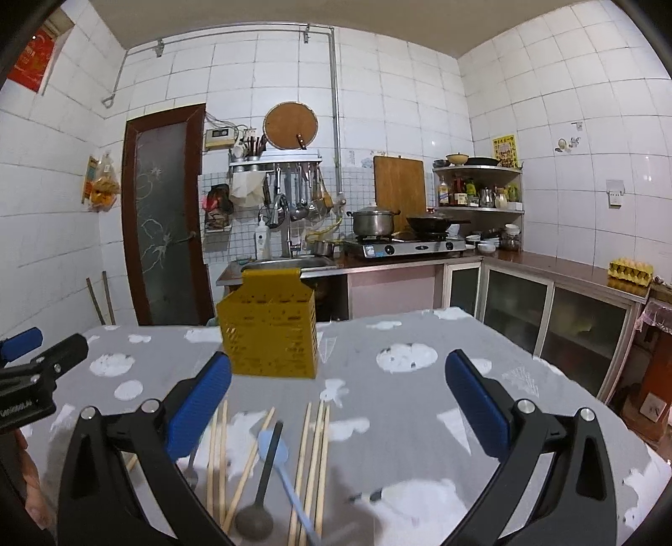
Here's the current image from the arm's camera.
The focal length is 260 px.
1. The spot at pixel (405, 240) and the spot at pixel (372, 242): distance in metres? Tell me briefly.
0.21 meters
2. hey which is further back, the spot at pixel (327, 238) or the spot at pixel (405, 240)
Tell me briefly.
Farther: the spot at pixel (327, 238)
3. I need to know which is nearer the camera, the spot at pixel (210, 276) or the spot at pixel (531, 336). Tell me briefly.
Going with the spot at pixel (531, 336).
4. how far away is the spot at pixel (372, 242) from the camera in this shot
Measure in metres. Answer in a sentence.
The depth is 1.39 meters.
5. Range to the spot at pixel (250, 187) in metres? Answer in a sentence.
It's about 1.39 meters away.
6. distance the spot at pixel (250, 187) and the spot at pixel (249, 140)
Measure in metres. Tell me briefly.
Roughly 0.36 meters in a straight line.
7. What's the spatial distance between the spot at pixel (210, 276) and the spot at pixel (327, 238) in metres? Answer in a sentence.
It comes to 0.83 meters.
